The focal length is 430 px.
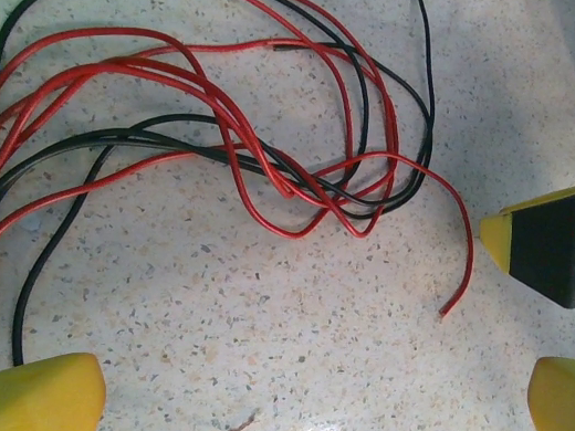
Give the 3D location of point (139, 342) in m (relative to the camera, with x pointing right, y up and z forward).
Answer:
(-0.063, -0.054, 0.186)

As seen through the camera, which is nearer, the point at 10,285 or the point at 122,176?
the point at 10,285

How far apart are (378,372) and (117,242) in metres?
0.15

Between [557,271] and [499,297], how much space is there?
8.8cm

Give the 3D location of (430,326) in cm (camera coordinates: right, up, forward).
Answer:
(8.8, -6.8, 25.9)

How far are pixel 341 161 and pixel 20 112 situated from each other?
15.9 centimetres

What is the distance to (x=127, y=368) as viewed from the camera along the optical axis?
0.18 metres

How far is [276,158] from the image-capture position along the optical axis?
0.705 ft

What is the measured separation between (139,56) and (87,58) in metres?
0.02

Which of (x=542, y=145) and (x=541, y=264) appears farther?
(x=542, y=145)

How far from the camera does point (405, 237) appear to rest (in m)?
0.27

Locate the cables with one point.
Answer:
(325,184)

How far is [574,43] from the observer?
418 mm

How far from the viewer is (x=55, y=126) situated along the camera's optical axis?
188 millimetres

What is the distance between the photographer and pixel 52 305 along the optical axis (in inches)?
6.85

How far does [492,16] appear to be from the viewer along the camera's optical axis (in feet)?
1.18

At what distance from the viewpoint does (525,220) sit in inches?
8.67

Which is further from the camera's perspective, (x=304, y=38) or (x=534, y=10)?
(x=534, y=10)
